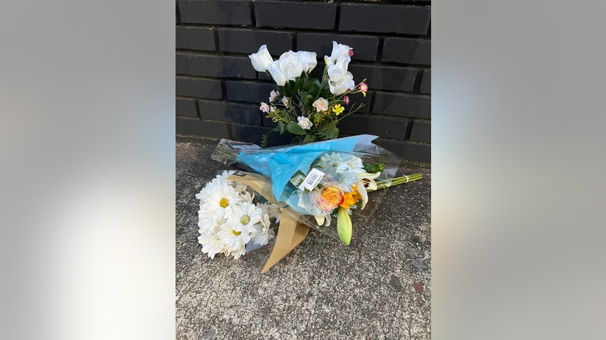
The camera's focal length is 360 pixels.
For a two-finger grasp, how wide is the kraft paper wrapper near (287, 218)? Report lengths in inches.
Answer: 8.2
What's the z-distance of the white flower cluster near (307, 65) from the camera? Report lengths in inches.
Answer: 33.9
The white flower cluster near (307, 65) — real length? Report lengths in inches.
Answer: 9.4
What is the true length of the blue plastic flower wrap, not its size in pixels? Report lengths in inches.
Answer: 16.6
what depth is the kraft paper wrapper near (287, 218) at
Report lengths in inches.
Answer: 34.0
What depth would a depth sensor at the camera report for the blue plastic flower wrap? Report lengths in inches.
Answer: 32.0
